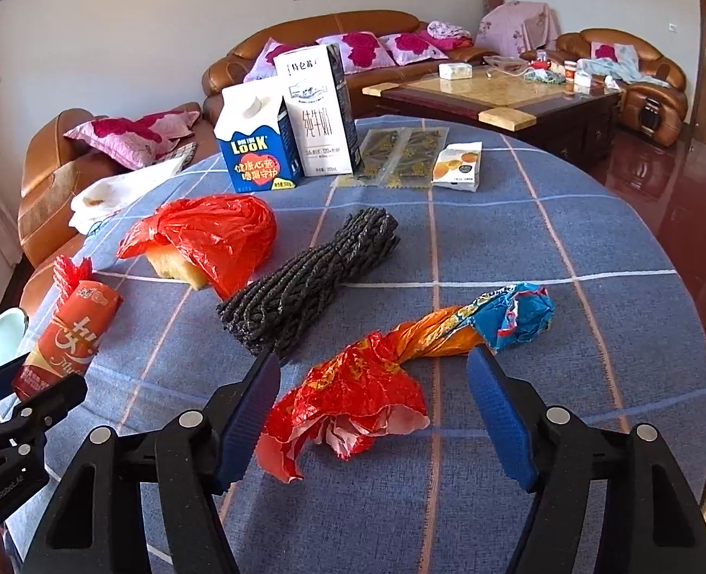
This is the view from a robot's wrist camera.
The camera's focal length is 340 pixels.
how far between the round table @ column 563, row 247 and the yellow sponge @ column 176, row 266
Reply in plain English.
Roughly 0.274 metres in a straight line.
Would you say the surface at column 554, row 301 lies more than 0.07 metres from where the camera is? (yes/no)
yes
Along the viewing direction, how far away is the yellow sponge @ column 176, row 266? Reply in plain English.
It's about 0.224 metres away.
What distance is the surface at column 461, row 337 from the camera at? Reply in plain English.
0.150 metres.
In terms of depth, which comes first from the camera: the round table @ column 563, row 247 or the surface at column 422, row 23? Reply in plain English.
The nearer one is the round table @ column 563, row 247.
